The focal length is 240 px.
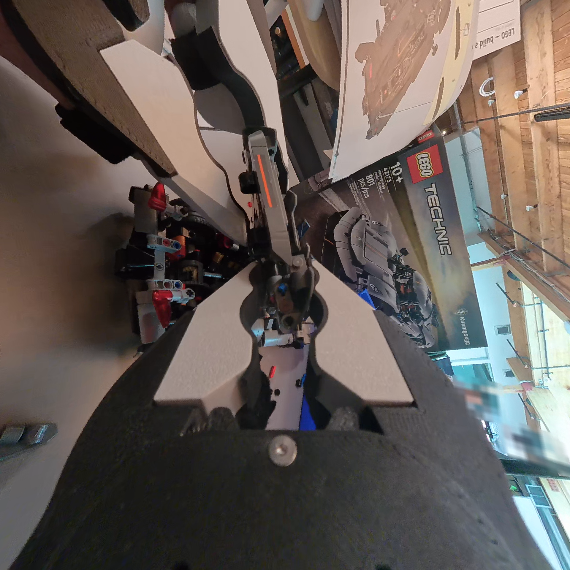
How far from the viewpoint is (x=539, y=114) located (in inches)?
129.20

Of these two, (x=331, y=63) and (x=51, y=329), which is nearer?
(x=51, y=329)

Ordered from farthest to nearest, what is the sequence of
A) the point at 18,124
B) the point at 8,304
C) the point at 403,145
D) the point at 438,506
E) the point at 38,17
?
the point at 403,145 → the point at 18,124 → the point at 8,304 → the point at 38,17 → the point at 438,506

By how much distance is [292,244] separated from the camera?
0.366ft

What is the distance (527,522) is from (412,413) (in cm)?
630.5

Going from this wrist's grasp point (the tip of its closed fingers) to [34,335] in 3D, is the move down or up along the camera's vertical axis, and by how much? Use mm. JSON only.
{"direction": "down", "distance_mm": 42}

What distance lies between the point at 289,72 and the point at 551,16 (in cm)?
431.6

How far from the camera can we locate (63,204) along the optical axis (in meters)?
0.15

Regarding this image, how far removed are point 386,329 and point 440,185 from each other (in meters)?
0.37

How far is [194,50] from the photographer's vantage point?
117 millimetres

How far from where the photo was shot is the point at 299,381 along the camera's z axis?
0.34 metres

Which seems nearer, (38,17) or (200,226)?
(38,17)

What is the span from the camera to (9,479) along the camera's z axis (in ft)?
0.36

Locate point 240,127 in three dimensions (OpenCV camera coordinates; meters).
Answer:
(-0.028, -0.099, 0.151)

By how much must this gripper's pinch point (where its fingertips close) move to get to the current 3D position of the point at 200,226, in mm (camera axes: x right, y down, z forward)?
(-71, -34, 45)

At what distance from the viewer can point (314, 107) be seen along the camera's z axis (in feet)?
3.59

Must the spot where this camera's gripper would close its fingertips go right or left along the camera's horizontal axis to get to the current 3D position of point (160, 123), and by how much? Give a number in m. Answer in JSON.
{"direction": "left", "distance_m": 0.050}

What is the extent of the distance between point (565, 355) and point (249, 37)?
299.05 inches

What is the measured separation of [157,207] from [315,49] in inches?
8.03

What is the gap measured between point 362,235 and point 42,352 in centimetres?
42.1

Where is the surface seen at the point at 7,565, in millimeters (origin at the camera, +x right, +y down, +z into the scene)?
(-120, 121, 103)

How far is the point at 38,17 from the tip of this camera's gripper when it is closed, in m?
0.12

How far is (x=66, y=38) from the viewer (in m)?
0.07

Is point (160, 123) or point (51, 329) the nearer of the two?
point (160, 123)

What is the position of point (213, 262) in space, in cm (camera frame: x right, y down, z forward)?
(-6.2, -1.9, 20.8)

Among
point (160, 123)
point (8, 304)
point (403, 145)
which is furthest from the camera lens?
point (403, 145)

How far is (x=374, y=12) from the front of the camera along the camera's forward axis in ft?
0.65
